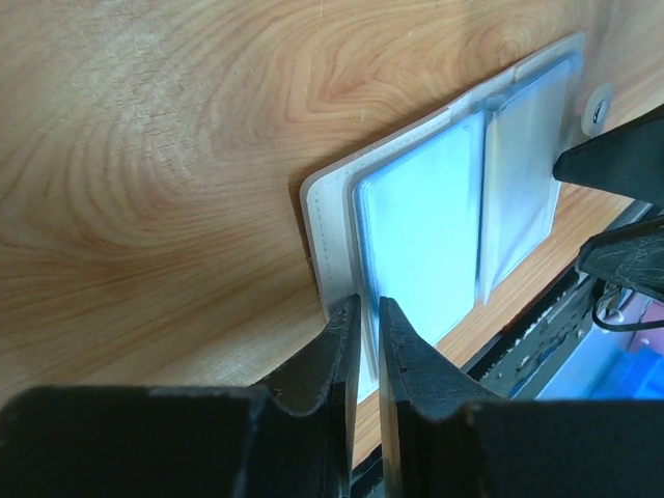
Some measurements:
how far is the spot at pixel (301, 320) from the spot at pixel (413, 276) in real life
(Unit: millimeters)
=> 44
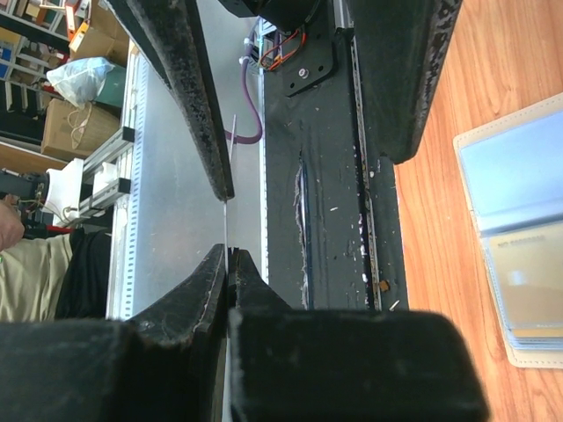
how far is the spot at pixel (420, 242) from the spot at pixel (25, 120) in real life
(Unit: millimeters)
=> 4807
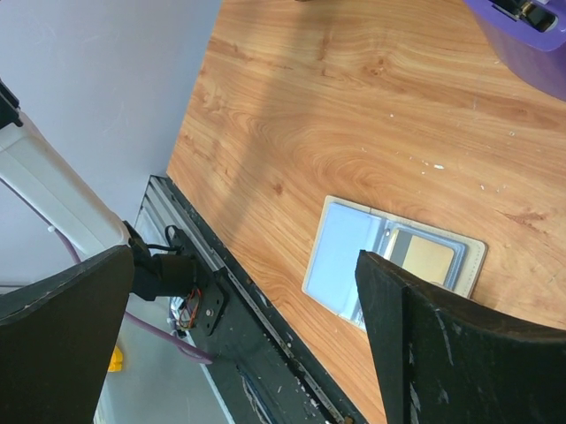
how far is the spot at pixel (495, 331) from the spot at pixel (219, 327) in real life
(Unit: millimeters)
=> 475
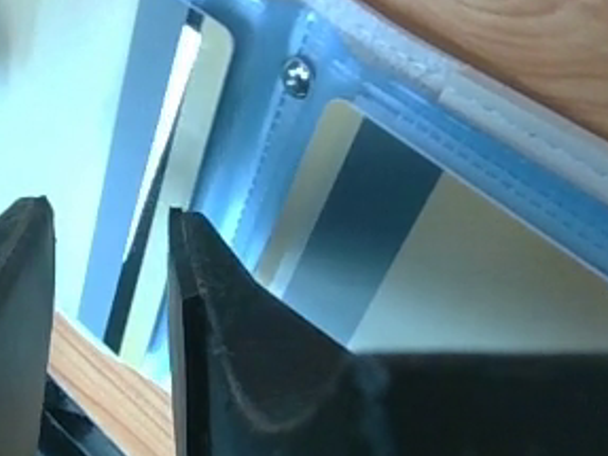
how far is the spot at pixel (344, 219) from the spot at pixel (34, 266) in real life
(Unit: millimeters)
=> 46
